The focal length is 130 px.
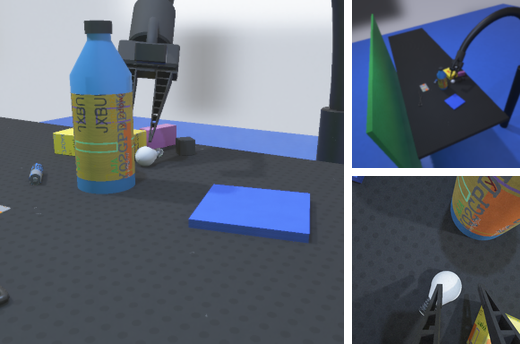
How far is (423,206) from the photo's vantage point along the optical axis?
14.3cm

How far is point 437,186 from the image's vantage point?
0.146 metres

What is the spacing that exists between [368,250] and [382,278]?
1.22 inches

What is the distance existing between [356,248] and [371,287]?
4.1 centimetres

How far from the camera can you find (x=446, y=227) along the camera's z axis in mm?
141

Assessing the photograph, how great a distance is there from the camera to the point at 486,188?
7.0 centimetres

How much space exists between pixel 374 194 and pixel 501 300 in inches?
6.72

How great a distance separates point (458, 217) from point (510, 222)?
4.6 centimetres

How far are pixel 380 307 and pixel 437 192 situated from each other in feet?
0.427

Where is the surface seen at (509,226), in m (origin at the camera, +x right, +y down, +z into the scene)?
(0.056, -0.026, 0.098)

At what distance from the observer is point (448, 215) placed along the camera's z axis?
0.466 feet

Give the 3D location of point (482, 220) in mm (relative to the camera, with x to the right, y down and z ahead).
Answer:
(34, -29, 96)

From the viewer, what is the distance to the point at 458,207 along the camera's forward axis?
0.364ft

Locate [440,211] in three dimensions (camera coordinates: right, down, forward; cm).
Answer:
(0.5, -5.1, 14.3)

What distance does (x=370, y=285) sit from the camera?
0.440 feet

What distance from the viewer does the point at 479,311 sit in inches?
5.13

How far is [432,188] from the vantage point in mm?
145
